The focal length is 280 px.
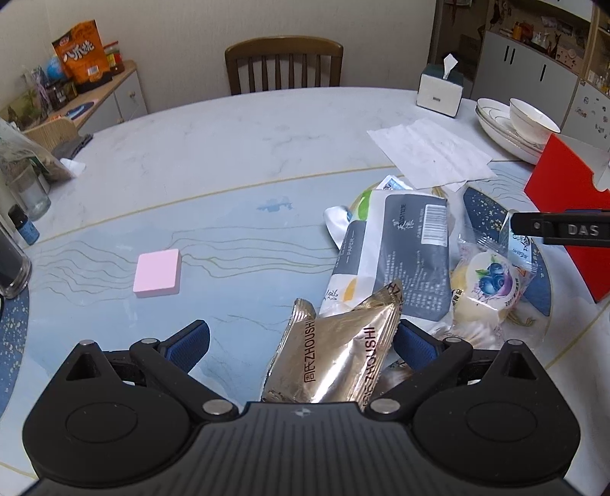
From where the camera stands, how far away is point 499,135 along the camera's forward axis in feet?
1.227

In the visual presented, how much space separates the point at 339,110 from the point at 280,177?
0.732 ft

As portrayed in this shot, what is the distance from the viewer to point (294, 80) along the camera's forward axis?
104.1 centimetres

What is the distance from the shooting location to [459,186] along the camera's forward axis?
325 millimetres

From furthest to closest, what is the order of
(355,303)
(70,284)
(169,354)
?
(70,284) → (355,303) → (169,354)

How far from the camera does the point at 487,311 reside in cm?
17.1

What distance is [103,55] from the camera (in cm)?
60.0

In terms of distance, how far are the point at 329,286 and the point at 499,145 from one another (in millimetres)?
475

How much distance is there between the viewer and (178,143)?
0.390m

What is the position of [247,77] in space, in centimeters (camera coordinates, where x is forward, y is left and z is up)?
(99.3, 22.2, 72.1)

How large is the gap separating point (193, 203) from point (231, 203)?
4.6cm

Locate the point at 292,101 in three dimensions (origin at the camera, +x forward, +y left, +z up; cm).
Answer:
(47.6, 1.8, 28.2)

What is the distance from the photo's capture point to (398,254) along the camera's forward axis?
194mm

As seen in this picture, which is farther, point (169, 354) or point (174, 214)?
point (174, 214)

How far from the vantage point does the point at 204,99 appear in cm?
102.9

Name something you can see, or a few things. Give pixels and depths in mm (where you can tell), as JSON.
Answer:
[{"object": "blueberry pastry", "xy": [486, 286], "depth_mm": 182}, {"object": "gold foil packet", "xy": [336, 363]}, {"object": "low sideboard", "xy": [111, 95], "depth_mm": 611}, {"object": "wooden chair", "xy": [284, 46], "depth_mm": 894}, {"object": "tissue box", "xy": [439, 90], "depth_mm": 443}, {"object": "orange snack bag", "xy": [78, 52]}]

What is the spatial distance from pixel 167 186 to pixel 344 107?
1.088 feet

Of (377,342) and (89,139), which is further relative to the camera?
(89,139)
